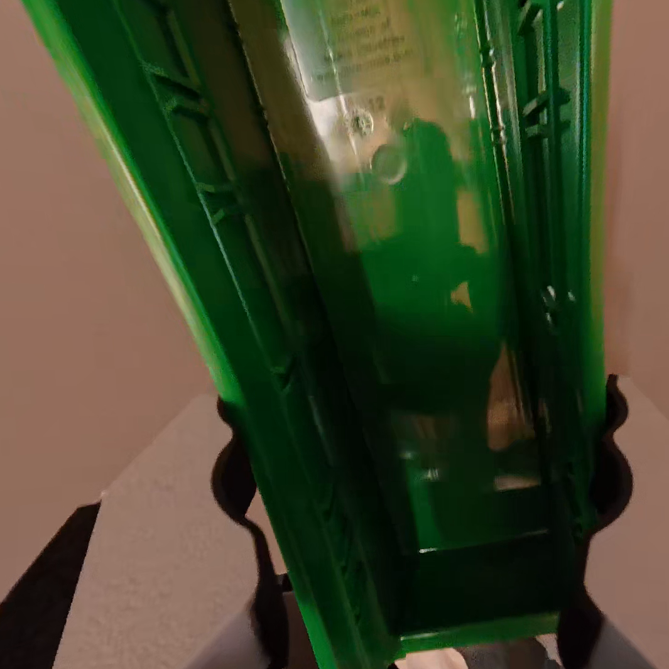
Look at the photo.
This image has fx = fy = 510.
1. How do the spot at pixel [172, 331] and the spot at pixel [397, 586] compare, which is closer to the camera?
The spot at pixel [397, 586]
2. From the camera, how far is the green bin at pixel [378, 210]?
18.5 cm
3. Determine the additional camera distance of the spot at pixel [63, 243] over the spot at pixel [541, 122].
22.6 cm
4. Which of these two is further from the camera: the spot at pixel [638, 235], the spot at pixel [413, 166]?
The spot at pixel [638, 235]
